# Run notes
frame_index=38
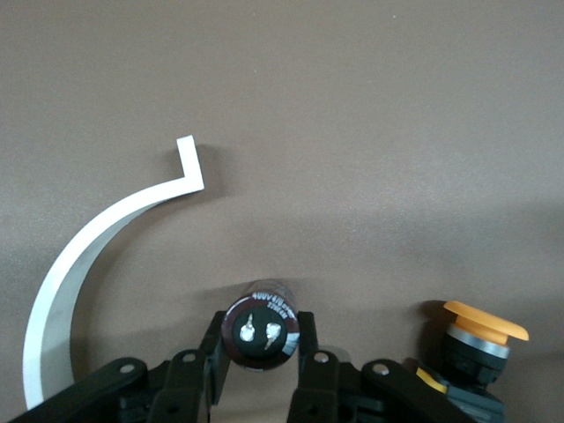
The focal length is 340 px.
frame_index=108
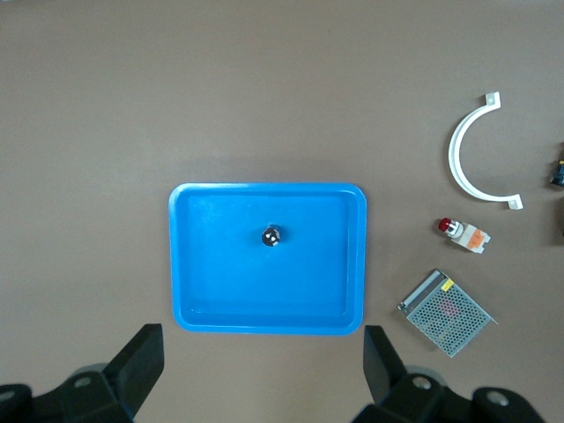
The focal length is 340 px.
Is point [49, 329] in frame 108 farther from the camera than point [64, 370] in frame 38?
Yes.

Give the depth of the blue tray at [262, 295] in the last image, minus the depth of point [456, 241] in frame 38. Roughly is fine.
43 cm.

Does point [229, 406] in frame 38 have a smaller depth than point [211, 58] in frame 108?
Yes.

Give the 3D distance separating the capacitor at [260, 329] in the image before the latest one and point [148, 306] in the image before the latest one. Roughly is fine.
Approx. 7 cm.

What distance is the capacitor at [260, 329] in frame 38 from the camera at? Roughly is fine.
Approx. 13 cm.

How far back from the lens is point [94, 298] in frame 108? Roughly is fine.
Approx. 63 cm.

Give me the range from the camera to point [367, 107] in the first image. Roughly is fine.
Approx. 19 cm.

